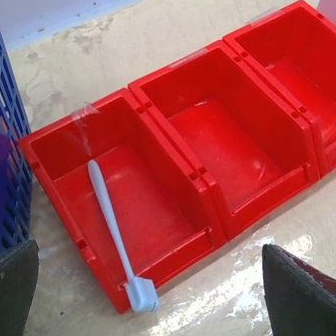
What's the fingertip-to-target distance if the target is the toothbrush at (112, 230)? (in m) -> 0.221 m.
